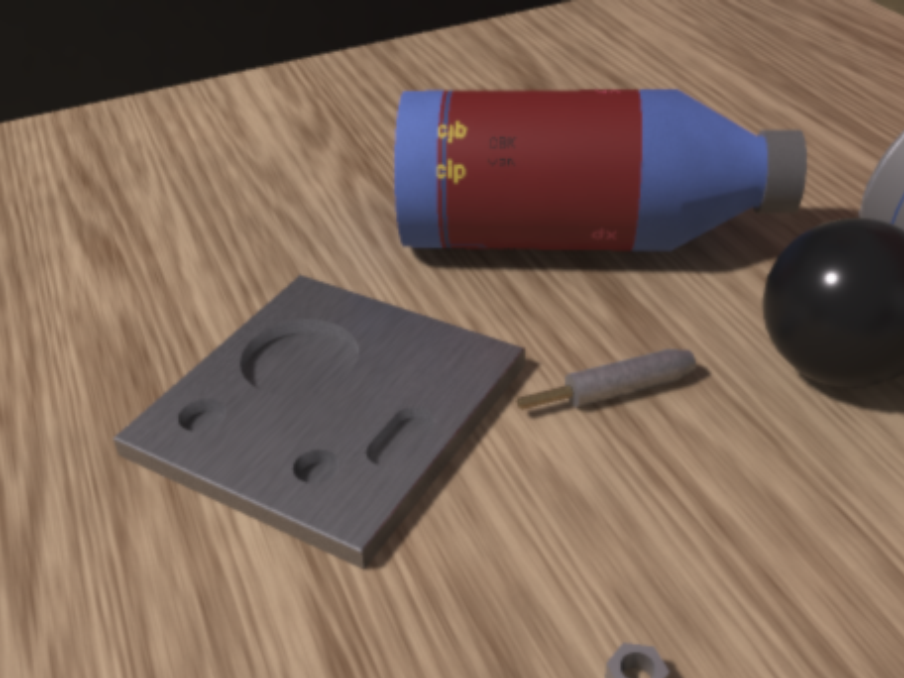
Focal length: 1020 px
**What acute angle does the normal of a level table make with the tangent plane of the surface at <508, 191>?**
16 deg

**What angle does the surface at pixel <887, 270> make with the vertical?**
57 deg

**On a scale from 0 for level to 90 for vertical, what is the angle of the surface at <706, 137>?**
42 deg

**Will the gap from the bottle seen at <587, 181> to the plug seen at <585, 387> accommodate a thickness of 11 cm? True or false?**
false

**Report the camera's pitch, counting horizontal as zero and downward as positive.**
39 deg

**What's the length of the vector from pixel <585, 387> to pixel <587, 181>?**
8 cm

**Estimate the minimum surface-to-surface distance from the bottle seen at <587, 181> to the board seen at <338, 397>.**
3 cm

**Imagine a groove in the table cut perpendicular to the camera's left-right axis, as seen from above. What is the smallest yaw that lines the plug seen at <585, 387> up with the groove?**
73 deg

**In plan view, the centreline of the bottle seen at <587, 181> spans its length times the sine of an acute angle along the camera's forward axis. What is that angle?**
5 deg

